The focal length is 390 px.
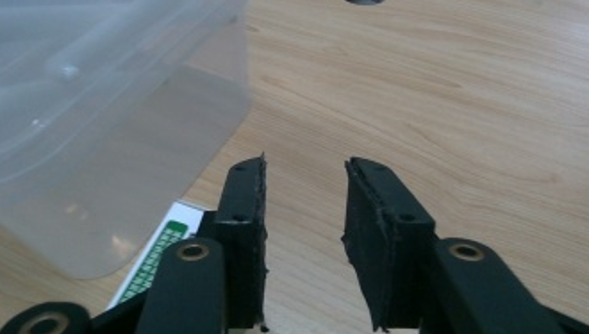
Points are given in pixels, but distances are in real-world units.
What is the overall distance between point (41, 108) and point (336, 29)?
27.4 centimetres

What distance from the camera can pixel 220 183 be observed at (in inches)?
9.76

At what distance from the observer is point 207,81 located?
0.715ft

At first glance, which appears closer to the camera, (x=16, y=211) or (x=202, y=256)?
(x=202, y=256)

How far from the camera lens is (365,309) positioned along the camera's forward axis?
203 millimetres

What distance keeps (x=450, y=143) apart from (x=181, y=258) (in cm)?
24.1

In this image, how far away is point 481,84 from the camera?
1.009ft

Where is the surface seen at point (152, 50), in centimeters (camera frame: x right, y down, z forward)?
(-6.0, -4.9, 15.9)

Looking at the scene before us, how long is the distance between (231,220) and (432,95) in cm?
25.9

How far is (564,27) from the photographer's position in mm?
355

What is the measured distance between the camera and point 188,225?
4.95 inches

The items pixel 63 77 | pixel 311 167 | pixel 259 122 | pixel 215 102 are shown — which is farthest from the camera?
pixel 259 122

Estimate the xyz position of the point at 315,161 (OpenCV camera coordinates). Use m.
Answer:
(0.013, -0.004, 0.260)

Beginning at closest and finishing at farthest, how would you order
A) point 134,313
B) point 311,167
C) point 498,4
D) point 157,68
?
point 134,313 → point 157,68 → point 311,167 → point 498,4

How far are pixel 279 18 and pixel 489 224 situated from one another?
0.248 meters

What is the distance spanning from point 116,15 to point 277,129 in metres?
0.146

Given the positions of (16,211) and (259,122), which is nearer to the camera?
(16,211)

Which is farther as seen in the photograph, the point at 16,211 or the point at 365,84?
the point at 365,84

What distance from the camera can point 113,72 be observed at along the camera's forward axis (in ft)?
0.474

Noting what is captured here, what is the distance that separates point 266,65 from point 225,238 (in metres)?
0.260

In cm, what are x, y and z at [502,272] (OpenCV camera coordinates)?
(3.4, 1.7, 6.5)

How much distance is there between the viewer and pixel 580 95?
302 mm

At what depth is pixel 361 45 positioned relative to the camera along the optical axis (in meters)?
0.335
